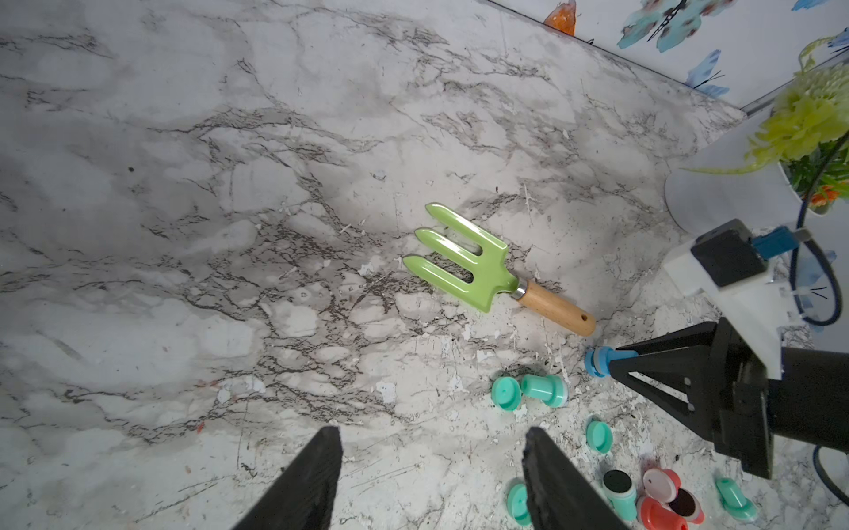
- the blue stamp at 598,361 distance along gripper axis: 14.7 cm
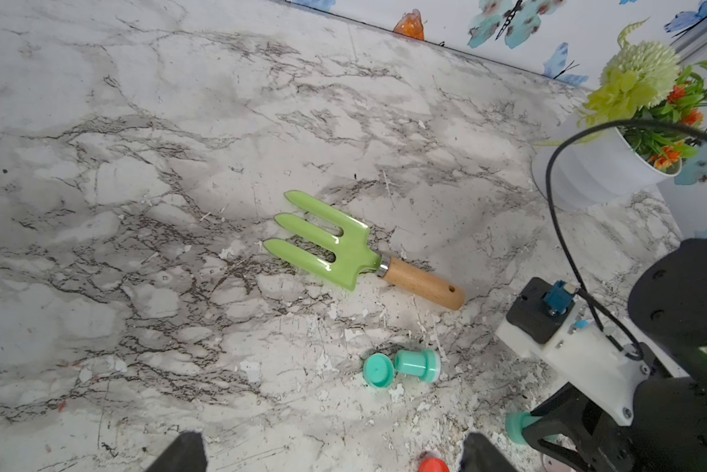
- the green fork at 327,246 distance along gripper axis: 22.6 cm
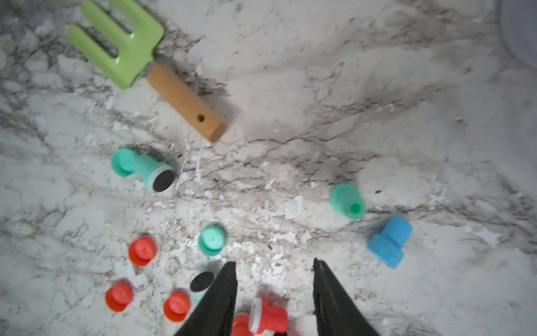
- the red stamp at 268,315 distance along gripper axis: 3.5 cm
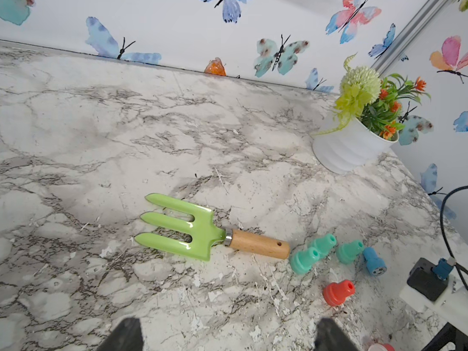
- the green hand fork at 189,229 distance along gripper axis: 21.4 cm
